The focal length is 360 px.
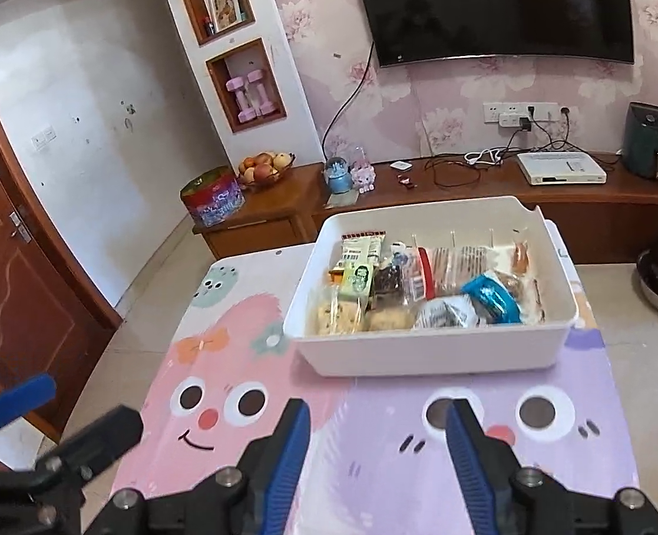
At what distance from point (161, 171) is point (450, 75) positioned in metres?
2.180

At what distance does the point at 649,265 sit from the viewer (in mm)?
998

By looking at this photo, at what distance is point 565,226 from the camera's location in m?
1.178

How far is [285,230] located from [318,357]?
101.3 centimetres

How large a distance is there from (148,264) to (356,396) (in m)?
2.406

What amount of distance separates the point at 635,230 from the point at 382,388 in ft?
4.523

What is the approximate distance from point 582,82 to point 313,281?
4.910 ft

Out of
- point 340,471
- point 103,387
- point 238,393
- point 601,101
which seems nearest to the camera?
point 340,471

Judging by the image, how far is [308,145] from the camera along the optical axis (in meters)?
1.568

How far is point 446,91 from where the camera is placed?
1350 millimetres

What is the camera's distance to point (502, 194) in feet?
3.868

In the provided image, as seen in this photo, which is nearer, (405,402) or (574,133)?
(405,402)

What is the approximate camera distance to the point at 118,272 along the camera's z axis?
214.8 centimetres

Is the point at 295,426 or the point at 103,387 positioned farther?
the point at 103,387

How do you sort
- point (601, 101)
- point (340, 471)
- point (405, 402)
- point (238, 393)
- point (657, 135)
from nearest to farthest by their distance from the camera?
point (340, 471)
point (405, 402)
point (238, 393)
point (657, 135)
point (601, 101)

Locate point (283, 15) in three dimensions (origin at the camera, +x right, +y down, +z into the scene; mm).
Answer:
(-234, -1098, 1280)

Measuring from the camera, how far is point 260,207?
1379 millimetres

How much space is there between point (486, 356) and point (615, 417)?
16.5 centimetres

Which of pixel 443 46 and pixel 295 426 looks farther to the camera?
pixel 443 46

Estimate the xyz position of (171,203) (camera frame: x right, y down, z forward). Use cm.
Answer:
(-125.9, -53.2, 266.1)

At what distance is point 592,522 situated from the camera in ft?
0.163

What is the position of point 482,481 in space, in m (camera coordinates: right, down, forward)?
(0.037, 0.052, 0.071)

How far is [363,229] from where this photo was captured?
0.561 meters
